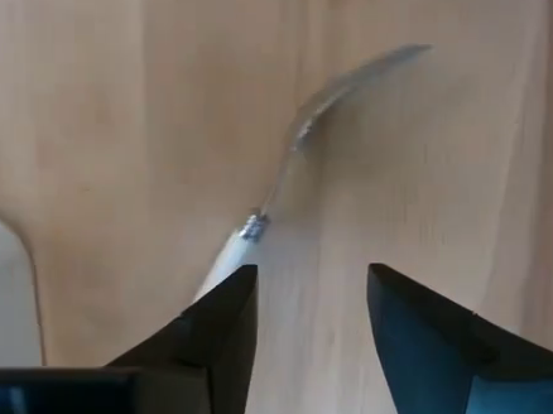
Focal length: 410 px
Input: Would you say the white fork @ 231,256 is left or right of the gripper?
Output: The white fork @ 231,256 lies to the gripper's left.
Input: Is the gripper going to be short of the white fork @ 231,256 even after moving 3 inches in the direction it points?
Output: No.
